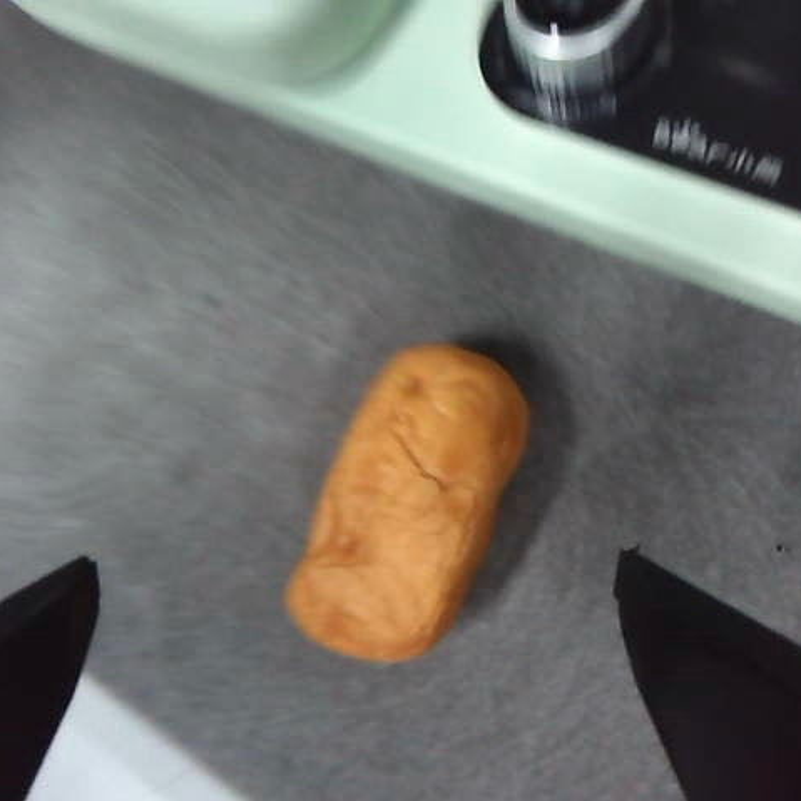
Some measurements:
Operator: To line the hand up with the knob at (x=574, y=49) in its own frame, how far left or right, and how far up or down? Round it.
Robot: You'd move 5 cm right and 8 cm up.
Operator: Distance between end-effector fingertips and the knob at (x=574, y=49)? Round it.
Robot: 13 cm from the fingertips.
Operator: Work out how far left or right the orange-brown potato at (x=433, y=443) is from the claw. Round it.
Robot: Estimate: 2 cm right.
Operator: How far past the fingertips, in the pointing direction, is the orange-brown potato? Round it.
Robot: That'd be 8 cm.
